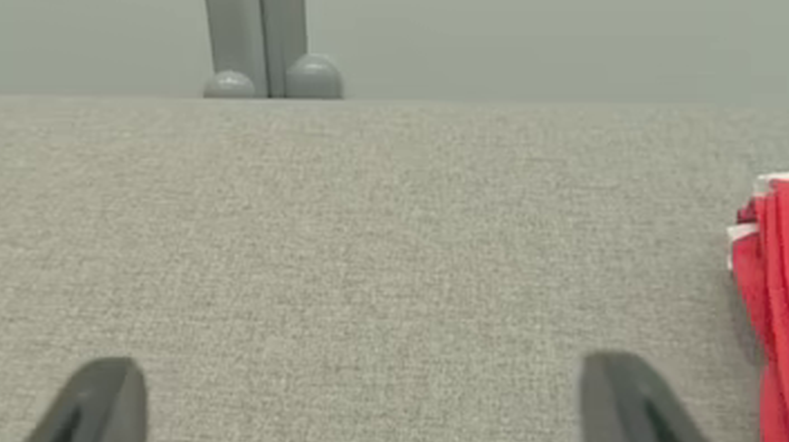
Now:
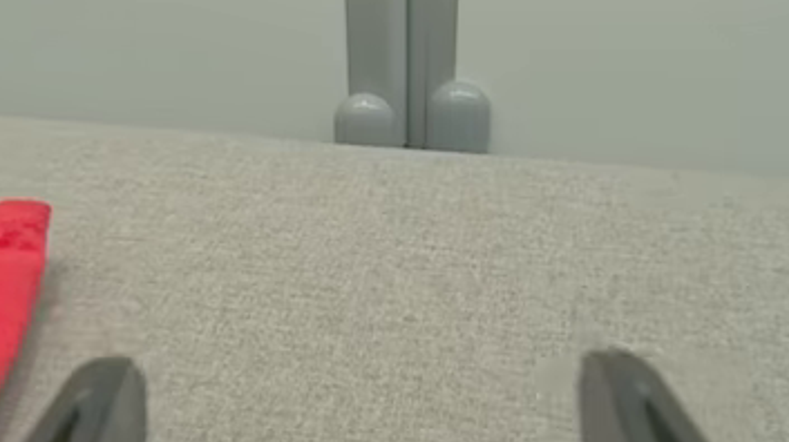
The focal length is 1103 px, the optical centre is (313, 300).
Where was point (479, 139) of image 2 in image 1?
[332, 104]
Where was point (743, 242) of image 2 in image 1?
[505, 140]
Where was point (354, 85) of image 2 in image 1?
[218, 64]
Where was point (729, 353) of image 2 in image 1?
[485, 212]
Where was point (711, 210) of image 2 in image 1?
[484, 120]
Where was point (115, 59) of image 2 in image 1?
out of view
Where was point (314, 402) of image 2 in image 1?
[176, 264]
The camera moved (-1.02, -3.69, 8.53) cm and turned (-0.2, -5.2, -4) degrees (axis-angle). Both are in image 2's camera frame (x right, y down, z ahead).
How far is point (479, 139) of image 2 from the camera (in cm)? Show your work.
In image 1: (332, 104)
Lens distortion: small
Corrected for the turn = (332, 104) rotated by (0.2, 5.2, 4) degrees = (446, 104)
Parallax in y = 104 - 139 = -35 px
Pixels from centre = 104 - 300 = -196 px
Depth = (focal length * move down - pixels from centre * move ahead) / parallax = (1103 * (-3.69) - (-196) * 8.53) / (-35) = (-4070.07 - (-1671.88)) / (-35) = -2398.19 / (-35) = 68.5 cm
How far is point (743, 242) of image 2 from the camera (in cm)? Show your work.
In image 1: (505, 140)
Lens distortion: small
Corrected for the turn = (505, 140) rotated by (0.2, 5.2, 4) degrees = (621, 150)
Parallax in x = 621 - 743 = -122 px
Pixels from centre = 621 - 313 = 308 px
Depth = (focal length * move right - pixels from centre * move ahead) / parallax = (1103 * (-1.02) - 308 * 8.53) / (-122) = (-1125.06 - 2627.24) / (-122) = -3752.3 / (-122) = 30.8 cm
